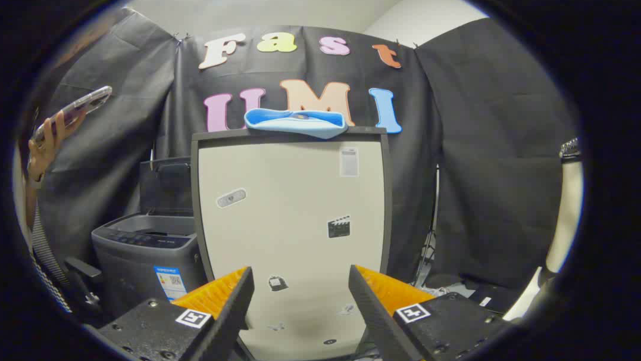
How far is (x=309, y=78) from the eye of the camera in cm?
79.6

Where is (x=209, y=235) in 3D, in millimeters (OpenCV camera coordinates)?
(-186, 105, 280)

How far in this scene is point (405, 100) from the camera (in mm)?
909

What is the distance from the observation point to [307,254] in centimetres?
31.5

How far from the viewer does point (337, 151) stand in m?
0.33

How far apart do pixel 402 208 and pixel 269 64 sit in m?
1.04

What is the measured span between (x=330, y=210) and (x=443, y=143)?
1039mm

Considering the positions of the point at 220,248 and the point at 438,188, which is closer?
the point at 220,248

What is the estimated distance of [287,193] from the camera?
1.027 ft

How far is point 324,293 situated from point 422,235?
2.807 feet

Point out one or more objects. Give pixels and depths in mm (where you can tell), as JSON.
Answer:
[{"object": "wristwatch", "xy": [36, 182]}, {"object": "grey washing machine", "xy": [146, 260], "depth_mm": 228}, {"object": "tall cream cabinet", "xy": [292, 230], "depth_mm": 312}, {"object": "phone", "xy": [75, 109]}]

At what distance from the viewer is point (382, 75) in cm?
87.8

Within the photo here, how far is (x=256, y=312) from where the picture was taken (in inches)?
11.30

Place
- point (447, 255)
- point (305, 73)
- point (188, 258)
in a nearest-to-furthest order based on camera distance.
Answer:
point (188, 258)
point (305, 73)
point (447, 255)

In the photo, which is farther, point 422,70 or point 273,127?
point 422,70

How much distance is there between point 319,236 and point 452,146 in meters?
1.06

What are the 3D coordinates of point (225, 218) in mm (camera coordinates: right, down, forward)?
(-155, 72, 288)

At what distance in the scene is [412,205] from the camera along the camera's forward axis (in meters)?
0.92
